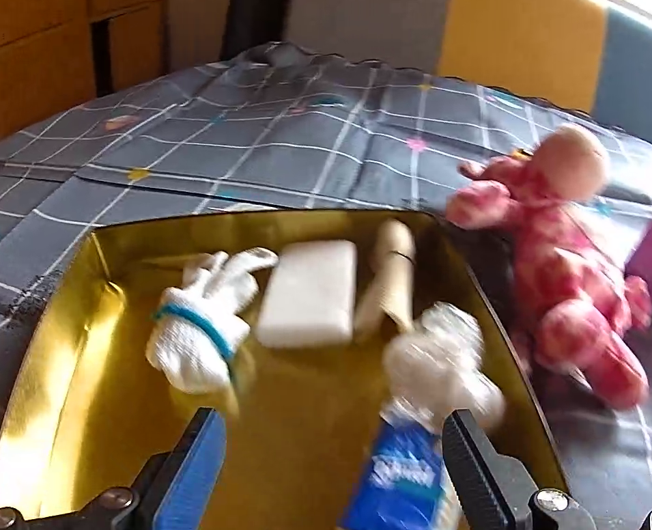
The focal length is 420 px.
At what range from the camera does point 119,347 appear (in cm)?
26.6

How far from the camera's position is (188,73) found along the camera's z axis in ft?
2.486

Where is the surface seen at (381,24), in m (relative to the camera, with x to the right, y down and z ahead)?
(0.124, -0.559, 0.850)

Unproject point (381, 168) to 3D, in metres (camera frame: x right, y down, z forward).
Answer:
(0.066, -0.115, 0.488)

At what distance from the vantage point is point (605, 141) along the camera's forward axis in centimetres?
67.8

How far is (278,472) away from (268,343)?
0.079m

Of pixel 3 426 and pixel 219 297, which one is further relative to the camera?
pixel 219 297

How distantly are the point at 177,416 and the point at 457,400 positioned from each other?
16.3 cm

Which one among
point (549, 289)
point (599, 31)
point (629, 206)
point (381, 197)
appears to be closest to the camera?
point (549, 289)

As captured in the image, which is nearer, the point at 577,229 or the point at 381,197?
the point at 577,229

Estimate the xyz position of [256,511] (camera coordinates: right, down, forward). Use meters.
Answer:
(-0.037, 0.127, 0.188)

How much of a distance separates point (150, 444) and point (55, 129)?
61.3 cm

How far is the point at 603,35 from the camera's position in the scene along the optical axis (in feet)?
2.349

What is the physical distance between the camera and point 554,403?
25.1 centimetres

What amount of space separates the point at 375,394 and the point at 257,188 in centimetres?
26.4

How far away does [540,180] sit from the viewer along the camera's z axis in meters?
0.348

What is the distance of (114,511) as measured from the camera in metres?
0.064

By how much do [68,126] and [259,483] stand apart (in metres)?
0.658

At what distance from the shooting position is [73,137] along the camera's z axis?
548mm

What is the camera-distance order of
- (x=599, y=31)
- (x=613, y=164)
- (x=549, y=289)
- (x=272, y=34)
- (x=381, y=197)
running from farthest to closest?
(x=272, y=34) > (x=599, y=31) > (x=613, y=164) > (x=381, y=197) > (x=549, y=289)

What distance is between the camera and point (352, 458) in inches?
8.50

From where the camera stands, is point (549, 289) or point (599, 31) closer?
point (549, 289)

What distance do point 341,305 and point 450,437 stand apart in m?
0.159
